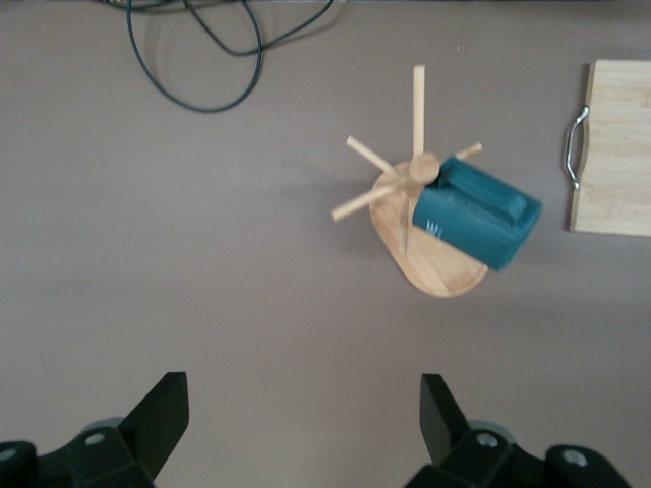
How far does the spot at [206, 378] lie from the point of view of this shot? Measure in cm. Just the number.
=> 66.7
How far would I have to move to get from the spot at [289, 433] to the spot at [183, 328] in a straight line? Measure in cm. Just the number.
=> 25.1
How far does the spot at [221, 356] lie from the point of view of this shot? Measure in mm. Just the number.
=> 661
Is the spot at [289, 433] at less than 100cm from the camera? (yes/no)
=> yes
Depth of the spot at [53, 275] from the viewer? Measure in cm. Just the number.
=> 68.1
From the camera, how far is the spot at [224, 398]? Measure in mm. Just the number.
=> 667
